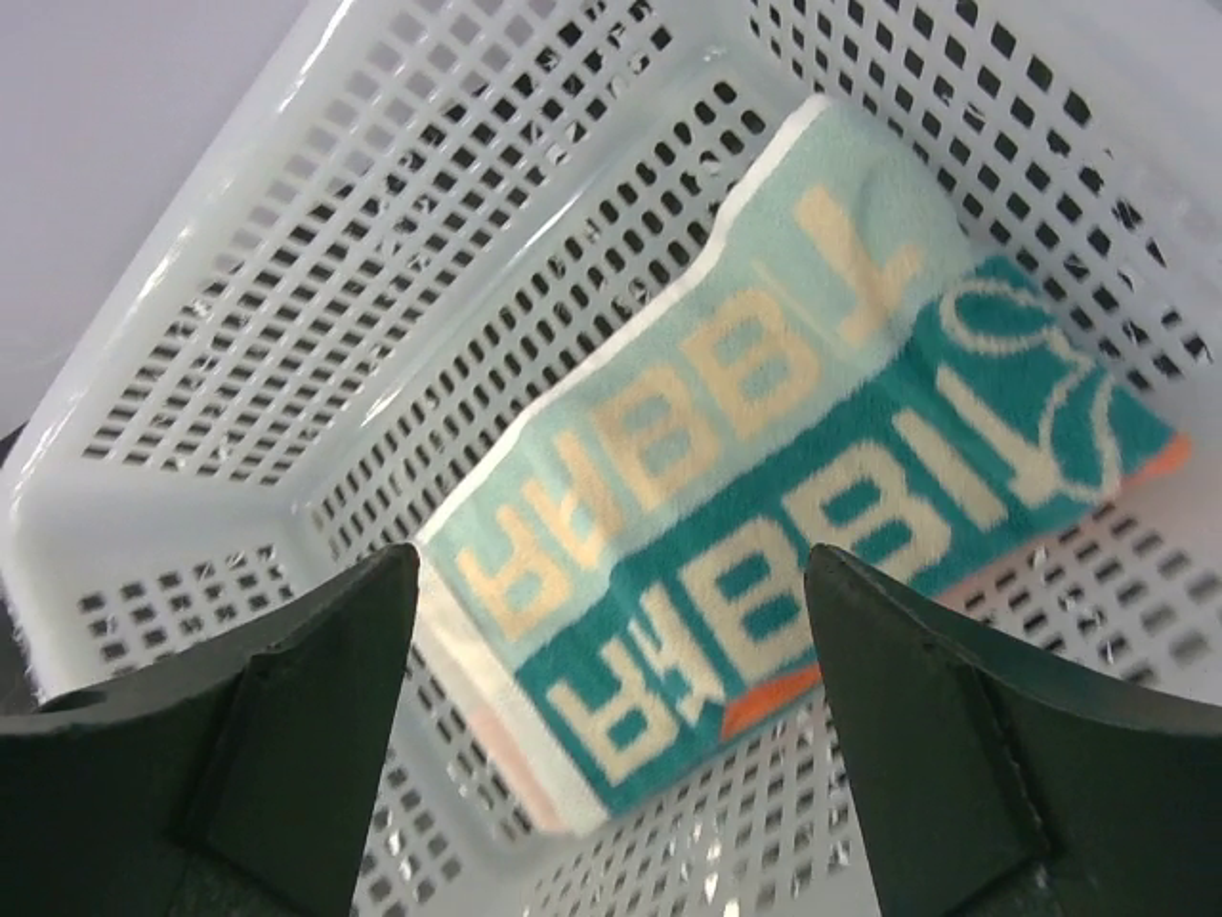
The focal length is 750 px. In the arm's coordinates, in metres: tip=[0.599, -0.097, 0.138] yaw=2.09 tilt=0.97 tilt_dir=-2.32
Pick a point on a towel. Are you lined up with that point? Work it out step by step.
Towel: pixel (850, 381)
Where the gripper would land if lowered straight down: (733, 537)
Offset right in the image ≈ 0.036 m
Offset up in the image ≈ 0.047 m
Image right, in the arm's axes = (cos(yaw), sin(yaw)) = (cos(2.09), sin(2.09)) = (-0.496, 0.868)
Image up, in the arm's axes = (-sin(yaw), cos(yaw)) = (-0.868, -0.496)
Move = offset right × image right + offset up × image up = 0.036 × (-0.496, 0.868) + 0.047 × (-0.868, -0.496) = (-0.059, 0.008) m
Goal = tip + move = (0.599, -0.097) + (-0.059, 0.008) = (0.540, -0.089) m
Length of the move = √((-0.059)² + 0.008²) = 0.060 m
Lined up (within 0.02 m)? 0.060 ≥ 0.02, so no
